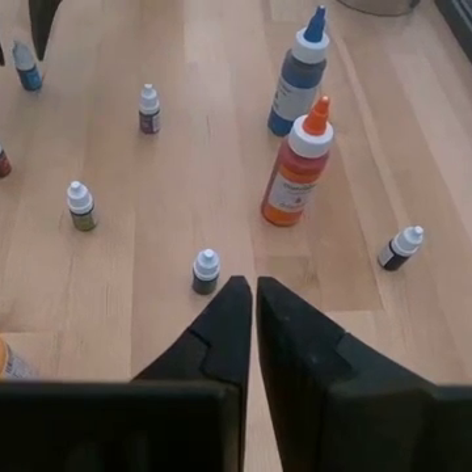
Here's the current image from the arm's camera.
**Question:** Viewing this photo on a small screen that starts at the top and scrolls down, which of the tiny white-capped bottle at (150, 102) or the tiny dark food coloring bottle at (403, 247) comes into view last?
**Answer:** the tiny dark food coloring bottle

**Question:** Claim one: the small white-capped bottle at (80, 197) sits left of the tiny dark food coloring bottle at (403, 247). Claim two: the small white-capped bottle at (80, 197) sits right of the tiny dark food coloring bottle at (403, 247). Which claim is true, the second claim or the first claim?
**Answer:** the first claim

**Question:** From the middle of the image, which direction, left or right, should a sideways sweep go so that it meets the tiny white-capped bottle at (150, 102) on its way to the border?
**Answer:** left

**Question:** To push the tiny white-capped bottle at (150, 102) away from the gripper, which side of it should your hand go on, right or left, as seen from the camera?
**Answer:** right

**Question:** If the photo were rotated 90 degrees clockwise, which would be further right: the tiny white-capped bottle at (150, 102) or the small white-capped bottle at (80, 197)?
**Answer:** the tiny white-capped bottle

**Question:** If this image were rotated 180 degrees, which side of the gripper would the small white-capped bottle at (80, 197) be on, right or left?
**Answer:** right

